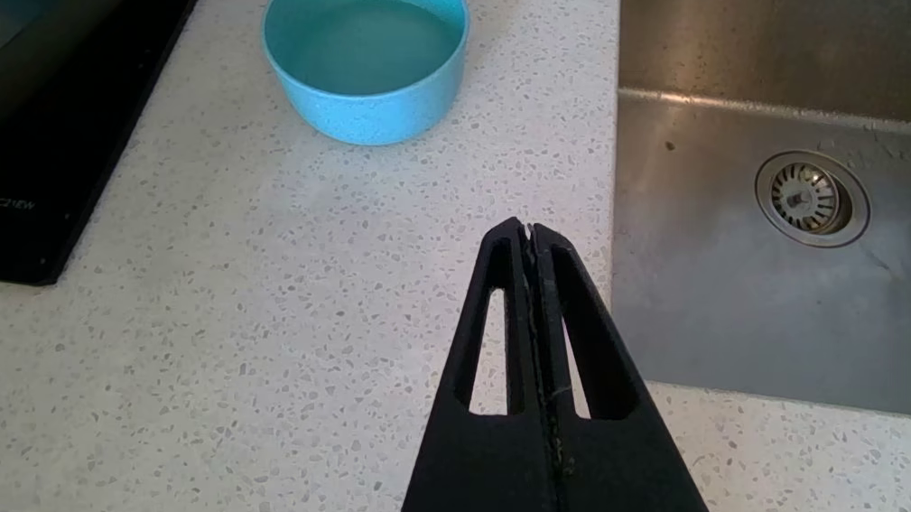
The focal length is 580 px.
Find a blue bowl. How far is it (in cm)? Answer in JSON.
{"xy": [367, 16], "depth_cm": 37.4}
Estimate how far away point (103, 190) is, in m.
0.330
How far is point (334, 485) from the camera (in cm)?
26.4
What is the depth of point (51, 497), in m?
0.259
